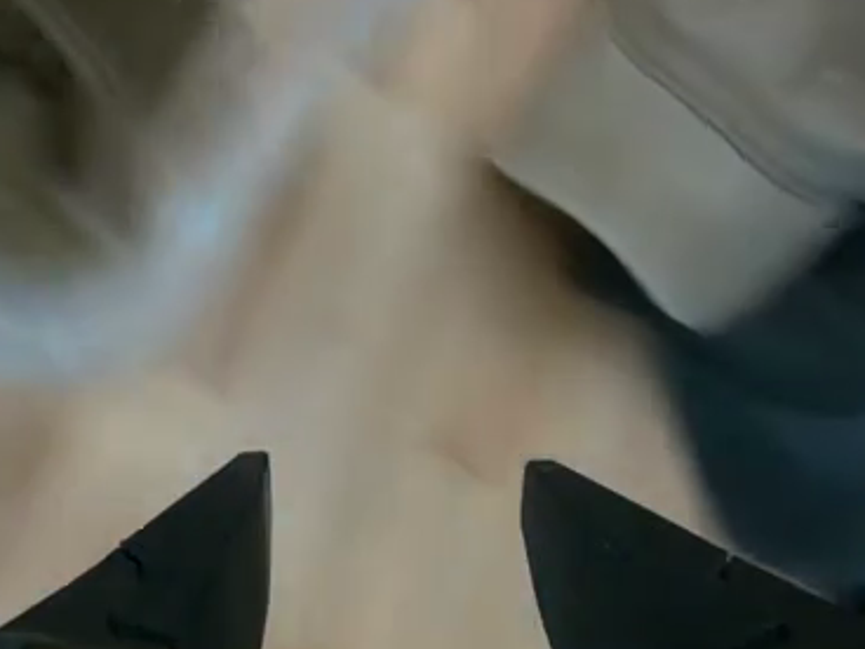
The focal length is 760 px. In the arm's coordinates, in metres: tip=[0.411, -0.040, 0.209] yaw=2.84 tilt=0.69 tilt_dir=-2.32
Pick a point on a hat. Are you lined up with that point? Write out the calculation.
Hat: pixel (779, 92)
Where the gripper would land, going straight down: (181, 537)
Error right in the picture: about 0.211 m
Error up in the picture: about 0.170 m
Picture right, in the arm's axes = (cos(yaw), sin(yaw)) = (cos(2.84), sin(2.84)) = (-0.955, 0.297)
Picture up, in the arm's axes = (-sin(yaw), cos(yaw)) = (-0.297, -0.955)
Move = error right * picture right + error up * picture up = 0.211 * (-0.955, 0.297) + 0.170 * (-0.297, -0.955) = (-0.252, -0.100) m
Target = tip + move = (0.411, -0.040) + (-0.252, -0.100) = (0.159, -0.140) m
Length of the move = sqrt((-0.252)^2 + (-0.100)^2) = 0.271 m
Lined up (within 0.02 m)? 0.271 >= 0.02, so no
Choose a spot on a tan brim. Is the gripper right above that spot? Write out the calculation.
Tan brim: pixel (617, 154)
Where the gripper would land, going straight down: (181, 537)
Error right in the picture: about 0.159 m
Error up in the picture: about 0.154 m
Picture right, in the arm's axes = (cos(yaw), sin(yaw)) = (cos(2.84), sin(2.84)) = (-0.955, 0.297)
Picture up, in the arm's axes = (-sin(yaw), cos(yaw)) = (-0.297, -0.955)
Move = error right * picture right + error up * picture up = 0.159 * (-0.955, 0.297) + 0.154 * (-0.297, -0.955) = (-0.198, -0.100) m
Target = tip + move = (0.411, -0.040) + (-0.198, -0.100) = (0.213, -0.140) m
Length of the move = sqrt((-0.198)^2 + (-0.100)^2) = 0.222 m
Lined up (within 0.02 m)? 0.222 >= 0.02, so no
